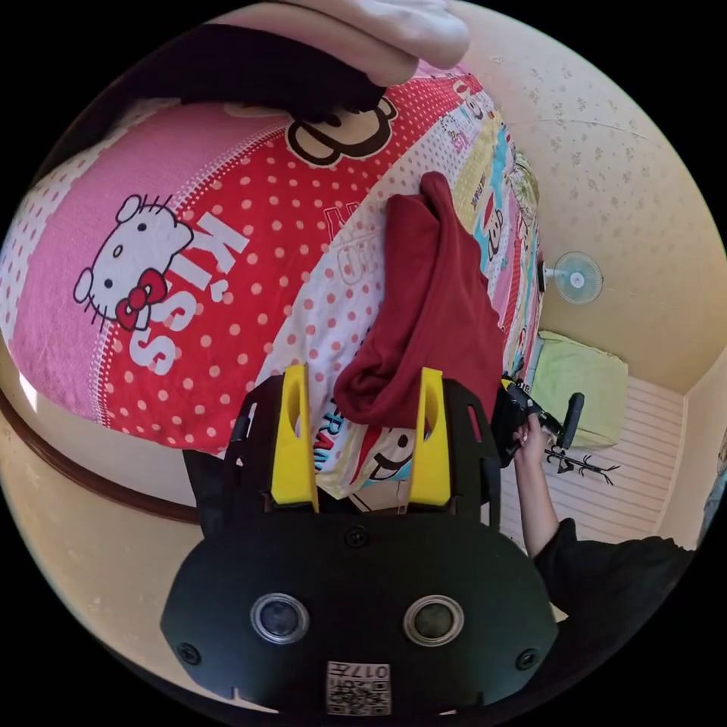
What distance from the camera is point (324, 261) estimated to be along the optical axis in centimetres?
16.4

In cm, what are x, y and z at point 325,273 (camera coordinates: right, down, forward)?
(-3.5, -8.2, 16.7)

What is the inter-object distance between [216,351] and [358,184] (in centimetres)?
20.5

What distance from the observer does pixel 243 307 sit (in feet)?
0.429

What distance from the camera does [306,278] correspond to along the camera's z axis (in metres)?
0.157

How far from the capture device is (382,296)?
21.6cm

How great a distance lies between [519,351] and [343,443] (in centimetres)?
101.1

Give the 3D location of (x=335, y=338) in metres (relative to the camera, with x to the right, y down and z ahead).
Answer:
(-0.028, -0.028, 0.186)

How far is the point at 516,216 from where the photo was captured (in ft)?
2.082

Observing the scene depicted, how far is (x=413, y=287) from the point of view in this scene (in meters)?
0.193

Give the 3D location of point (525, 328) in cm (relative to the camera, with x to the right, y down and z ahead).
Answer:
(82.6, -22.2, 91.3)

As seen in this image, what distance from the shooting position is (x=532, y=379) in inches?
71.30

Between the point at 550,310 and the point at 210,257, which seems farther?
the point at 550,310

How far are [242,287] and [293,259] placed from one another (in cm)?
4.5

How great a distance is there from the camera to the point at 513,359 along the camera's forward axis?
78.9 centimetres

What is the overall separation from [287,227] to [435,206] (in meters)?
0.175

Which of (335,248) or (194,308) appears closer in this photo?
(194,308)

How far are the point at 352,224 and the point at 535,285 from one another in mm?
1417

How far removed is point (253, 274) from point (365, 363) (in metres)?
0.116

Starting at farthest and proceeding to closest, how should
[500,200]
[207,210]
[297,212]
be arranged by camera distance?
1. [500,200]
2. [297,212]
3. [207,210]

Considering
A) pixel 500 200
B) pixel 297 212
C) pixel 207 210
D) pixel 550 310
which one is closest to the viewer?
pixel 207 210

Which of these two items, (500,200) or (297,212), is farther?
(500,200)

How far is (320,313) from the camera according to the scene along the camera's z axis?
6.77 inches
